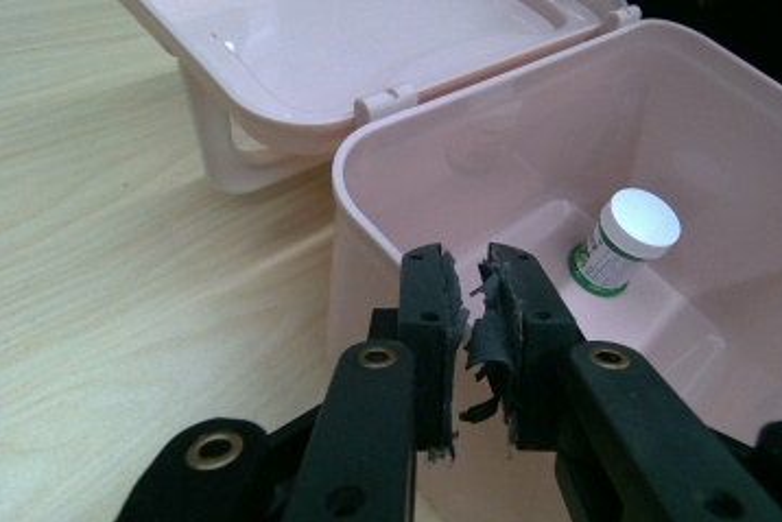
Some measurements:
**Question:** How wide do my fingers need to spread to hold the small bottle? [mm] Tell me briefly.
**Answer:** Something like 34 mm.

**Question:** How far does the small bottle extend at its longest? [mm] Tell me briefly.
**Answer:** 65 mm end to end.

